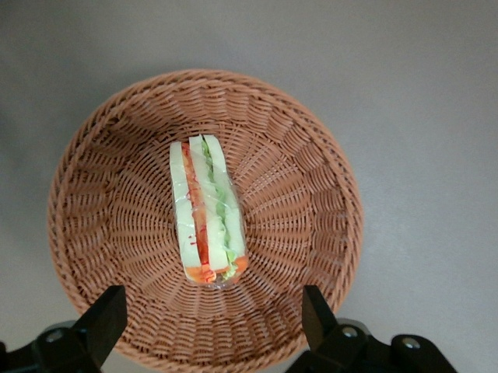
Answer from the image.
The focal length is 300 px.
What's the depth to the basket at pixel column 102, row 211? Tell me briefly.
Answer: The depth of the basket at pixel column 102, row 211 is 31.7 cm.
What's the depth to the surface at column 202, row 80? Tell me briefly.
Answer: The depth of the surface at column 202, row 80 is 25.7 cm.
What's the depth to the sandwich at pixel column 207, row 212? Tell me briefly.
Answer: The depth of the sandwich at pixel column 207, row 212 is 23.1 cm.
What's the depth to the surface at column 300, row 232? Tell me briefly.
Answer: The depth of the surface at column 300, row 232 is 31.5 cm.
What's the depth to the surface at column 167, row 129? Tell me briefly.
Answer: The depth of the surface at column 167, row 129 is 30.5 cm.
